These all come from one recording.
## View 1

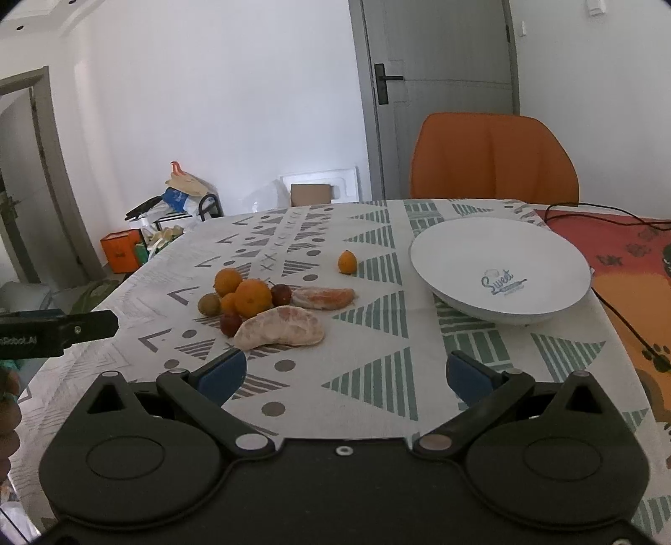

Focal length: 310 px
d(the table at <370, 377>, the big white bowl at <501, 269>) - 21.2 centimeters
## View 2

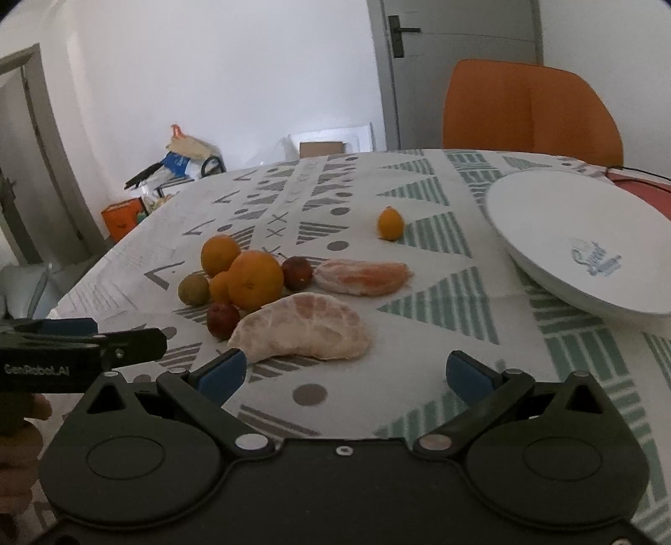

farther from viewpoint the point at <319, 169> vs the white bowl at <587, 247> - the point at <319, 169>
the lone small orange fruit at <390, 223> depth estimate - 25.9 centimeters
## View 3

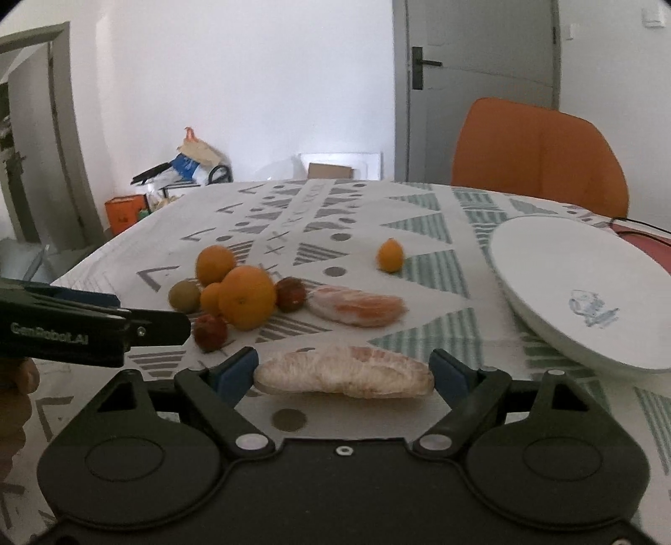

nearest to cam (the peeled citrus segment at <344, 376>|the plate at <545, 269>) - the peeled citrus segment
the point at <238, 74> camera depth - 145.9 centimeters
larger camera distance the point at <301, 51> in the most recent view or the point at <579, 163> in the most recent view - the point at <301, 51> in the most recent view
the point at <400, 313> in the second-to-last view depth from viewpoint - 19.9 centimeters
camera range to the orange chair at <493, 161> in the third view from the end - 74.8 centimeters
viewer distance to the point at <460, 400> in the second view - 14.4 centimeters
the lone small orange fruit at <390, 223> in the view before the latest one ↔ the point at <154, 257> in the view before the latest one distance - 26.4 centimeters
